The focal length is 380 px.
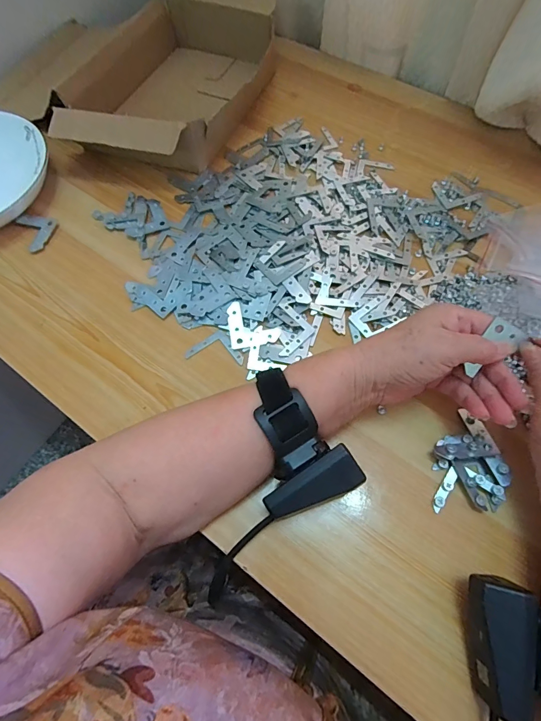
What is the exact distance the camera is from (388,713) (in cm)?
33.2

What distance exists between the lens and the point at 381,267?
38.3 cm

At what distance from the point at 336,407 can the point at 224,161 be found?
1.193 ft

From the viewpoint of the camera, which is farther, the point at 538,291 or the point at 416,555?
the point at 538,291

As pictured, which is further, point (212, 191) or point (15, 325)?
point (212, 191)

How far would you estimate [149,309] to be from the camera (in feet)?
1.22

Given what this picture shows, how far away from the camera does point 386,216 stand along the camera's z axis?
1.357ft

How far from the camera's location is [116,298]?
38.1 centimetres

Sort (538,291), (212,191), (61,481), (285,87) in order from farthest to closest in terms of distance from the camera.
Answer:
1. (285,87)
2. (212,191)
3. (538,291)
4. (61,481)

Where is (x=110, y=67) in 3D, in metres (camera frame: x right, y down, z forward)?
(-0.218, -0.399, 0.512)

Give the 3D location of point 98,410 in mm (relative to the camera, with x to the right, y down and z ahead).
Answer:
(-154, 45, 337)

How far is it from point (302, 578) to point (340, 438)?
106mm

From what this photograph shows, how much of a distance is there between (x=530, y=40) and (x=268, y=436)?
0.50 meters

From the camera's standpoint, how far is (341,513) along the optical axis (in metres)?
0.29

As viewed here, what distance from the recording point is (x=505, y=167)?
1.510 ft

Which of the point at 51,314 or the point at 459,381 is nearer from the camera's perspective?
the point at 459,381

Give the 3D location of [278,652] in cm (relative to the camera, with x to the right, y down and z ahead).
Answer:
(0.6, 21.9, 28.2)

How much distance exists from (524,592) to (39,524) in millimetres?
282

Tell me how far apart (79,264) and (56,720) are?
38.6cm

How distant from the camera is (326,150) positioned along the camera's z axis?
1.550ft

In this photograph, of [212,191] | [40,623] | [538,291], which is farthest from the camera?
[212,191]

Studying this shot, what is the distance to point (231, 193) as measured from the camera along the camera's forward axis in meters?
0.44

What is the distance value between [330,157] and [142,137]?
0.22 metres
